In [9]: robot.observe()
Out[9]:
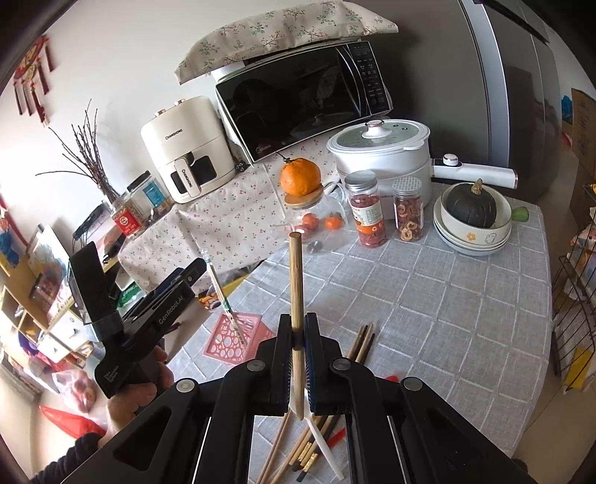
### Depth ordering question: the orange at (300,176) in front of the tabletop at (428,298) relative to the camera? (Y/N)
N

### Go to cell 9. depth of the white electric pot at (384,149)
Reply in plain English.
Around 0.355 m.

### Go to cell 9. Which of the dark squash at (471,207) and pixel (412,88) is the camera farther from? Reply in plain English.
I think pixel (412,88).

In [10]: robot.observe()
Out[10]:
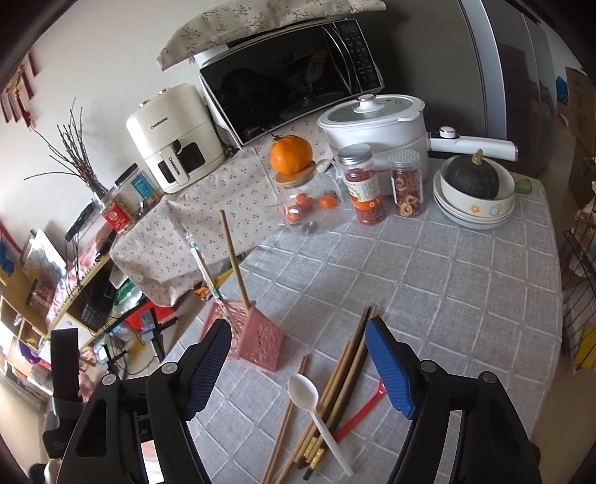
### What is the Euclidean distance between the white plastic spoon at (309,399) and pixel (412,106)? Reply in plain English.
They're about 0.518 m apart.

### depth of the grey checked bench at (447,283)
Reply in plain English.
Approximately 0.289 m.

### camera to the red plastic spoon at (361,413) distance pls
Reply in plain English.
Maybe 0.229 m.

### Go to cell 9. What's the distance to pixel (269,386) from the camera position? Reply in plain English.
Maybe 0.069 m.

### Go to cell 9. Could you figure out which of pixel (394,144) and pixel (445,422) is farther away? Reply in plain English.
It's pixel (394,144).

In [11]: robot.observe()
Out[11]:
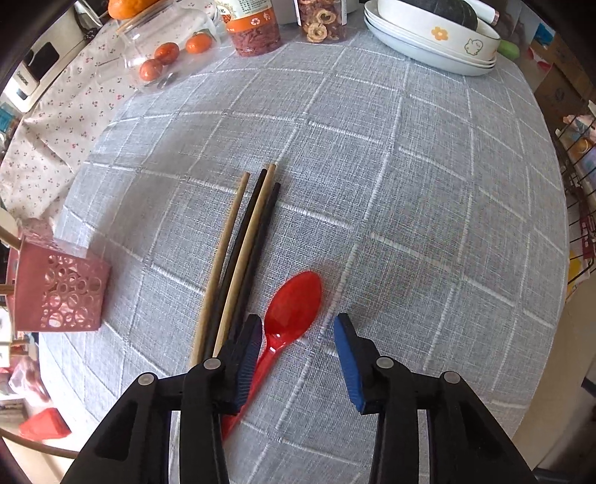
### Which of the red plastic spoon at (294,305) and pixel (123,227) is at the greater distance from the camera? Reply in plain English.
Pixel (123,227) is deeper.

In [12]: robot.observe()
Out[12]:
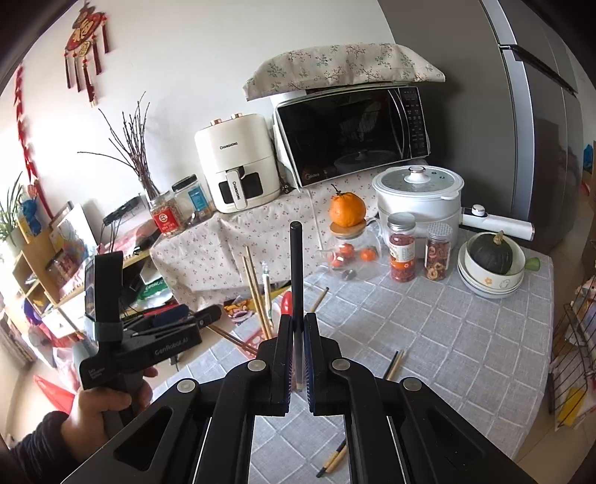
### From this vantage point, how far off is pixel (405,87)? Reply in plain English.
Roughly 0.479 m.

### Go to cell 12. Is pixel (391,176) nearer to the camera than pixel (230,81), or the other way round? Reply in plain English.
Pixel (391,176) is closer.

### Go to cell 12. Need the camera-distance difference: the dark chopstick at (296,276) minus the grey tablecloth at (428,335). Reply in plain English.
-0.234 m.

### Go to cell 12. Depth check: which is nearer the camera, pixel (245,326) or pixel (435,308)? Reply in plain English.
Looks like pixel (435,308).

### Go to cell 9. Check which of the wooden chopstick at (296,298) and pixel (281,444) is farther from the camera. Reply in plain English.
Pixel (281,444), by depth.

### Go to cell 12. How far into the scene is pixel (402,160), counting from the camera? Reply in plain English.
It's 0.618 m away.

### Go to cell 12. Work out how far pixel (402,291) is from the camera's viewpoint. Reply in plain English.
Depth: 0.458 m.

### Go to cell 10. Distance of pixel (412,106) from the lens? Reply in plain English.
Maybe 0.321 m.

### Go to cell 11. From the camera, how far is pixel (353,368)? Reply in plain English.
0.079 m from the camera.

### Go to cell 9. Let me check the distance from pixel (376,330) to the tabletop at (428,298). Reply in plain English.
Around 0.103 m.

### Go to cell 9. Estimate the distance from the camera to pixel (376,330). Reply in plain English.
Close to 0.332 m.

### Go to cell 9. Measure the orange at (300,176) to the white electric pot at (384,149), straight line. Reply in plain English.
Roughly 0.162 m.

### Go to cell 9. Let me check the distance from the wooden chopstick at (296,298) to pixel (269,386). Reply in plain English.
It comes to 0.057 m.

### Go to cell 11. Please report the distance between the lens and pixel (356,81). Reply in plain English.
0.156 m from the camera.

